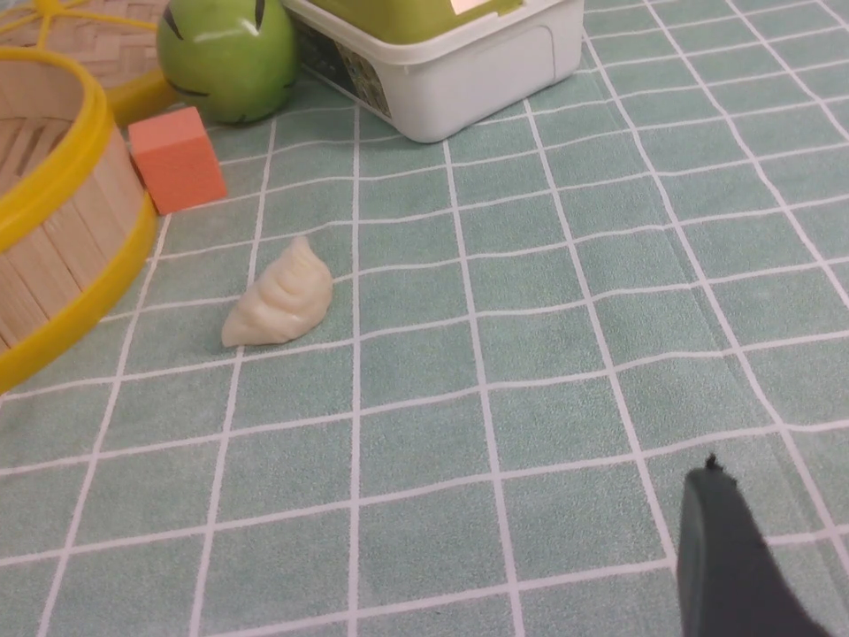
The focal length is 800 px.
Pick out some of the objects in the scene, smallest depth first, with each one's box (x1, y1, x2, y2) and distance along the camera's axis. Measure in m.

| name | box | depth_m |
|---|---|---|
| beige dumpling | [221, 236, 333, 347] | 0.320 |
| orange block | [128, 107, 227, 215] | 0.389 |
| white plastic container | [282, 0, 584, 143] | 0.398 |
| green round fruit | [156, 0, 299, 124] | 0.423 |

